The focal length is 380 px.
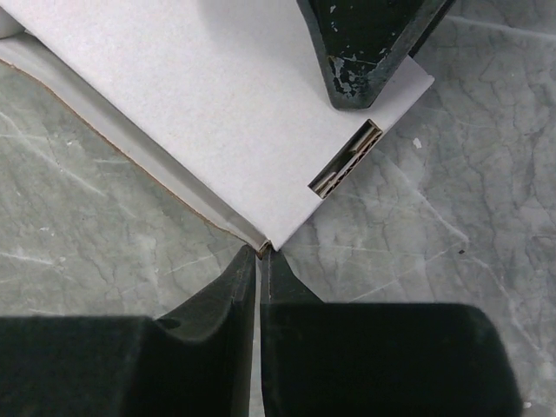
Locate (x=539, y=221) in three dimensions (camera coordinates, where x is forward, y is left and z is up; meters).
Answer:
(0.156, -0.109, -0.005)

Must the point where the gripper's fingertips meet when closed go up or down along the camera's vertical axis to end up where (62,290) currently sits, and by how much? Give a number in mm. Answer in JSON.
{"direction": "down", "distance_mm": 19}

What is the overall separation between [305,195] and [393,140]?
1.96 inches

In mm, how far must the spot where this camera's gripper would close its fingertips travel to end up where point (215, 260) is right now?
26

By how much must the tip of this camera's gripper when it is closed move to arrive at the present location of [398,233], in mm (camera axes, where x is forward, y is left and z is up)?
(10, -57, 8)

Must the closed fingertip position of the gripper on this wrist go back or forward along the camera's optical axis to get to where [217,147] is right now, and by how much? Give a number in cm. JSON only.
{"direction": "back", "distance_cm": 2.2}

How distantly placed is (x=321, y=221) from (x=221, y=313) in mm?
86

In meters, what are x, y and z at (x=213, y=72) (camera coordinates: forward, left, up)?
(0.124, 0.021, 0.045)

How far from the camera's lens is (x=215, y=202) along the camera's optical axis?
0.478 ft

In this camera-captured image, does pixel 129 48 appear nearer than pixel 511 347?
Yes

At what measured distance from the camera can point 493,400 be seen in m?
0.03

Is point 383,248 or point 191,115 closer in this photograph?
point 191,115

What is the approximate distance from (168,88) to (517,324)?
17.2cm

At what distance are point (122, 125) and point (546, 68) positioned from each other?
0.543 ft

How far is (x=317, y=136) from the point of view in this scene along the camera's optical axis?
12.6cm

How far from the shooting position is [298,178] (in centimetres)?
12.8

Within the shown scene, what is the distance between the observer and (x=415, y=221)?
6.22 inches

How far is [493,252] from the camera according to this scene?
0.16 meters

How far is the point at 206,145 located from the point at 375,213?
76 mm

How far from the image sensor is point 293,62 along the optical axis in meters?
0.12

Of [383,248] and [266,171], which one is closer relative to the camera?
[266,171]

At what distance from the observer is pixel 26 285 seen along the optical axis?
16.9 cm

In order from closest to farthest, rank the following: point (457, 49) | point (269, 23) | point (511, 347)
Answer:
point (269, 23) → point (457, 49) → point (511, 347)

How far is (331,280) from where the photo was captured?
16.4 cm

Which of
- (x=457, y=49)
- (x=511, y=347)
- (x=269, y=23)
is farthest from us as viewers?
(x=511, y=347)

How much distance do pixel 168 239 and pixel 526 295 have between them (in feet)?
0.51

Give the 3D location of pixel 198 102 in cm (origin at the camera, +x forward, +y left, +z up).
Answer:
(12.5, 2.7, 3.5)
